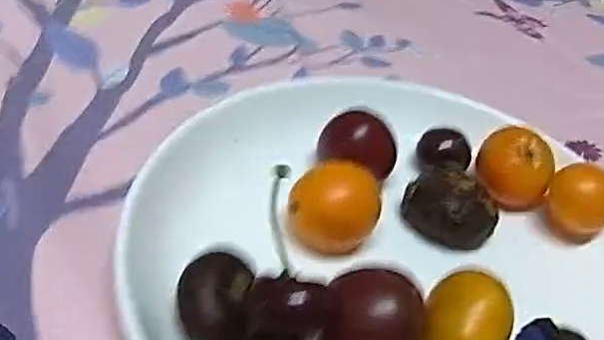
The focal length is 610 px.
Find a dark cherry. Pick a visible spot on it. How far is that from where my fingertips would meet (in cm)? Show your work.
Where the fingertips would meet: at (262, 317), depth ≈ 13.1 cm
Dark cherry: at (358, 138), depth ≈ 28.5 cm
Forward = object depth − fingertip depth = 28.5 − 13.1 = 15.4 cm
Right of the fingertips ≈ 4.5 cm
Down from the fingertips ≈ -4.4 cm
Straight-line distance = √(forward² + right² + down²) = √(15.4² + 4.5² + (-4.4)²) = 16.6 cm
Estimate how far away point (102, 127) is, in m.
0.32
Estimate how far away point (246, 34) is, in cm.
41.4
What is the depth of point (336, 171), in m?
0.26
